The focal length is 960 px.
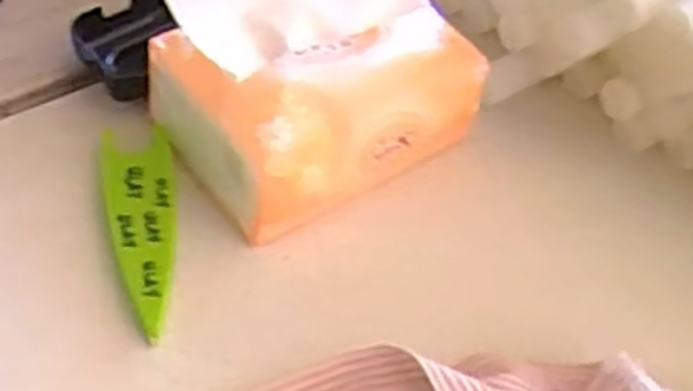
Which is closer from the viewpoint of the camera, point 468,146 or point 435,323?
point 435,323

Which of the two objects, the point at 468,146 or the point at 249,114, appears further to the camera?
the point at 468,146

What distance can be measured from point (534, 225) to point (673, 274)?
0.063 m

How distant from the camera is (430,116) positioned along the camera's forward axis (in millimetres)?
428

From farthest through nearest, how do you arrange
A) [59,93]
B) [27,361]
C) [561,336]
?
[59,93]
[561,336]
[27,361]

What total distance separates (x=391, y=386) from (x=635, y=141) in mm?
188

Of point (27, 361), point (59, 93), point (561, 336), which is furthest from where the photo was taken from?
point (59, 93)

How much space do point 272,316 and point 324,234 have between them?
5.0 centimetres

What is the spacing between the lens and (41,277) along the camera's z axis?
1.265ft

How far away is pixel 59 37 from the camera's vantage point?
1.545 feet

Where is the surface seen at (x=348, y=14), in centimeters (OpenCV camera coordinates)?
(0.1, -8.1, 43.3)

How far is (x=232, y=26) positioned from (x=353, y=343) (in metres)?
0.141

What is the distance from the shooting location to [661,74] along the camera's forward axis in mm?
435

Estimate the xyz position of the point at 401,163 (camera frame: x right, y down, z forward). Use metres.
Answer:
(0.025, -0.014, 0.436)

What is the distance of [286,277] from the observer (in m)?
0.398

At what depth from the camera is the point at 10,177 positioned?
1.355ft

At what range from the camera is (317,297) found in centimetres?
39.4

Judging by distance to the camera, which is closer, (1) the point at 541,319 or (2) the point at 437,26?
(1) the point at 541,319

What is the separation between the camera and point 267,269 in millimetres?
401

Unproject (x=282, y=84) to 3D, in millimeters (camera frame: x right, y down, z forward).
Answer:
(-26, -45, 388)

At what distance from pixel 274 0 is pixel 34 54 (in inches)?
5.09

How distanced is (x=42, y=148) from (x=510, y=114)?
8.77 inches

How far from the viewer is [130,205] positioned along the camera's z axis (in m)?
0.401
